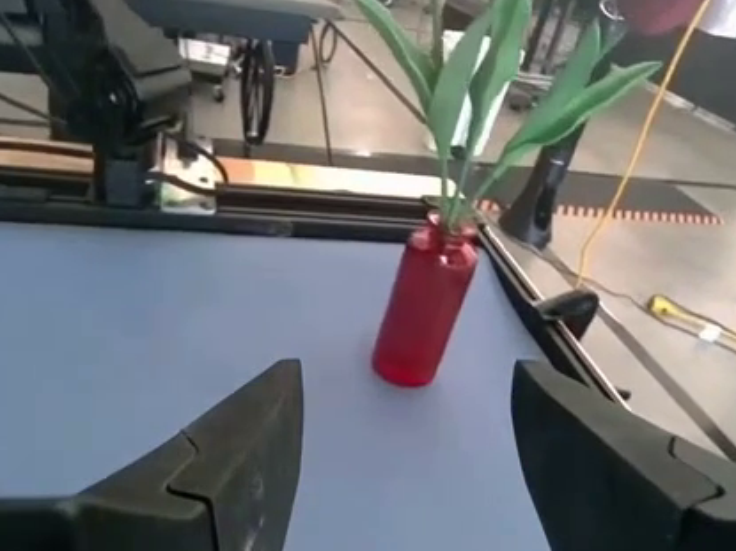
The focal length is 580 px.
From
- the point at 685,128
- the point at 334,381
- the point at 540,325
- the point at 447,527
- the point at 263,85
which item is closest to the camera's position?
the point at 447,527

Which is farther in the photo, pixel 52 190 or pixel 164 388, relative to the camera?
pixel 52 190

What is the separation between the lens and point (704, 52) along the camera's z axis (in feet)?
17.61

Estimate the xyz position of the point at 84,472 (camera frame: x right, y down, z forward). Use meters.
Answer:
(-0.164, 0.114, 0.322)

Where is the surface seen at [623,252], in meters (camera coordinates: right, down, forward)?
(1.304, -0.116, 2.941)

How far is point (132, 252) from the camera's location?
1.652ft

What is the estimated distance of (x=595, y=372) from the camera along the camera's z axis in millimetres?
487

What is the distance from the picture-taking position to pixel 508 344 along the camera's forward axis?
1.699ft

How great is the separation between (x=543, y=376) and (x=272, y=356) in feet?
1.18

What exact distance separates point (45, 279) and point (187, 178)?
0.599ft

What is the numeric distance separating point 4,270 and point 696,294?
115.58 inches

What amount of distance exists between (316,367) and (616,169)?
13.232 ft

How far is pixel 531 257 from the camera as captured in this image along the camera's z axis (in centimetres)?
265.0

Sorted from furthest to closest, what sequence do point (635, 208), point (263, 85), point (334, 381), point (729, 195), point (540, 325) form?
point (729, 195)
point (635, 208)
point (263, 85)
point (540, 325)
point (334, 381)

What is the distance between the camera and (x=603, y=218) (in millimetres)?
3233

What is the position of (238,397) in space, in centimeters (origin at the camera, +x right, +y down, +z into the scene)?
(-2.0, 1.9, 8.6)

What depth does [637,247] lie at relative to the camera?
3042mm

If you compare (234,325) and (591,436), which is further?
(234,325)

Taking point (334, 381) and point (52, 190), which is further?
point (52, 190)

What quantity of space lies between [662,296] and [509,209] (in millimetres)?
799

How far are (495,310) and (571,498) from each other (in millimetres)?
486

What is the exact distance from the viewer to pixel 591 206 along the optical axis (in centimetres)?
336.6

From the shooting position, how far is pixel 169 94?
0.48 m
